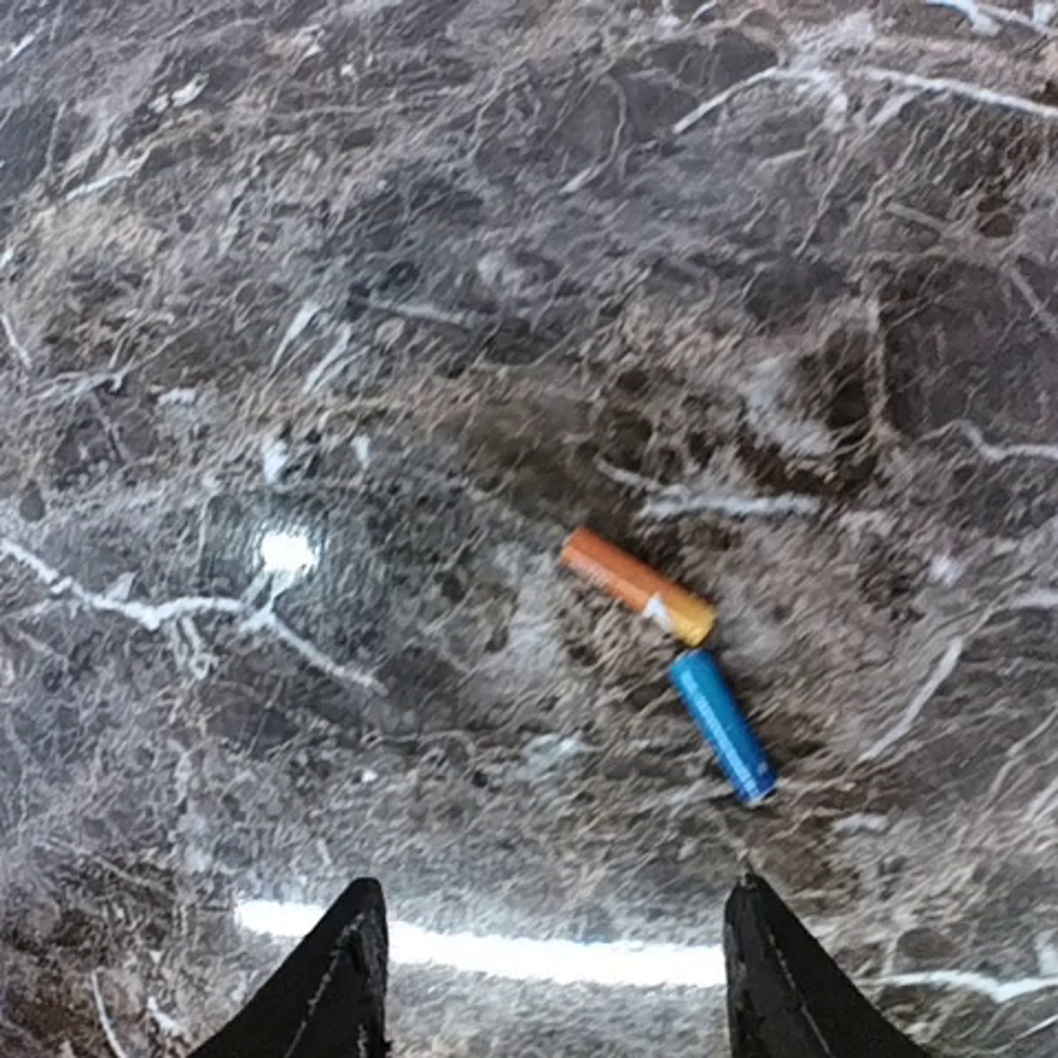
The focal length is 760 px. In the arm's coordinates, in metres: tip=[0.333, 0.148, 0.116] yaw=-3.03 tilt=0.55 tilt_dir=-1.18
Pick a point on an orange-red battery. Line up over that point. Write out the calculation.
Orange-red battery: at (605, 563)
Going straight down, the gripper lands at: (621, 753)
Gap right in the picture: about -0.003 m
Gap up in the picture: about 0.052 m
Picture right, in the arm's axes = (cos(yaw), sin(yaw)) = (cos(-3.03), sin(-3.03)) = (-0.994, -0.111)
Picture up, in the arm's axes = (-sin(yaw), cos(yaw)) = (0.111, -0.994)
Move = gap right * picture right + gap up * picture up = -0.003 * (-0.994, -0.111) + 0.052 * (0.111, -0.994) = (0.009, -0.051) m
Goal = tip + move = (0.333, 0.148) + (0.009, -0.051) = (0.342, 0.097) m
Distance to move = sqrt(0.009^2 + (-0.051)^2) = 0.052 m
Lined up before the move (within 0.02 m)? 0.052 >= 0.02, so no
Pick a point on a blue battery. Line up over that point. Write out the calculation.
Blue battery: at (697, 677)
Going straight down, the gripper lands at: (621, 753)
Gap right in the picture: about 0.020 m
Gap up in the picture: about 0.022 m
Picture right, in the arm's axes = (cos(yaw), sin(yaw)) = (cos(-3.03), sin(-3.03)) = (-0.994, -0.111)
Picture up, in the arm's axes = (-sin(yaw), cos(yaw)) = (0.111, -0.994)
Move = gap right * picture right + gap up * picture up = 0.020 * (-0.994, -0.111) + 0.022 * (0.111, -0.994) = (-0.017, -0.024) m
Goal = tip + move = (0.333, 0.148) + (-0.017, -0.024) = (0.316, 0.124) m
Distance to move = sqrt((-0.017)^2 + (-0.024)^2) = 0.029 m
Lined up before the move (within 0.02 m)? 0.029 >= 0.02, so no
